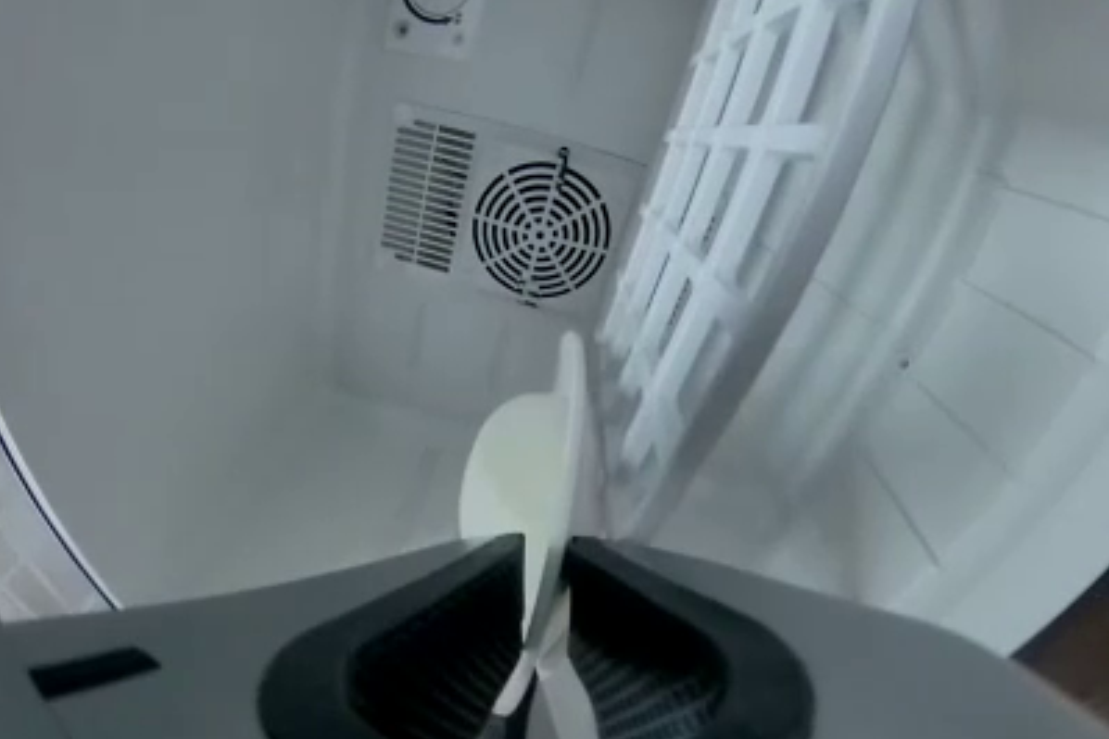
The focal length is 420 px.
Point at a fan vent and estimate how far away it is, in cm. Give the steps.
Position in the image: (540, 215)
Edge pixels: (511, 168), (572, 290)
Apparent span = √((572 - 511)² + (290 - 168)²) = 136 px
Actual span ≈ 7.9 cm
Distance from the camera = focal length × actual span / apparent span = 420 × 7.9 / 136 = 24.4 cm
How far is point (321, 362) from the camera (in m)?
0.275
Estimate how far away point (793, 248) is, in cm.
7.3
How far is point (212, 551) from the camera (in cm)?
17.2
